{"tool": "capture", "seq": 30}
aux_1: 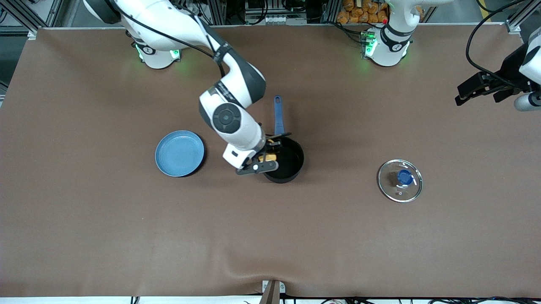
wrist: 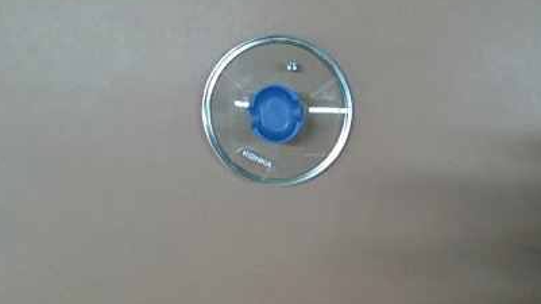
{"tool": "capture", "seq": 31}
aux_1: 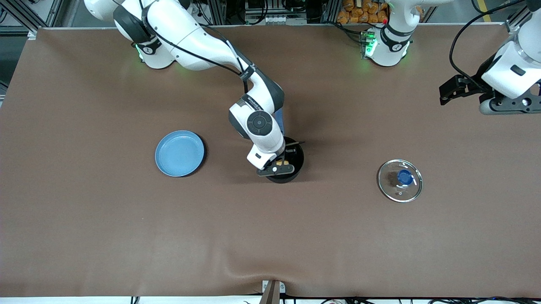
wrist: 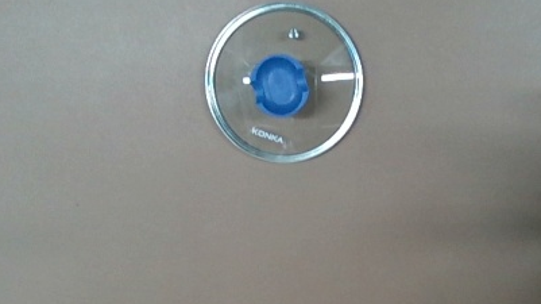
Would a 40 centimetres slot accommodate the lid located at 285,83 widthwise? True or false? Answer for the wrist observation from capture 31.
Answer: true
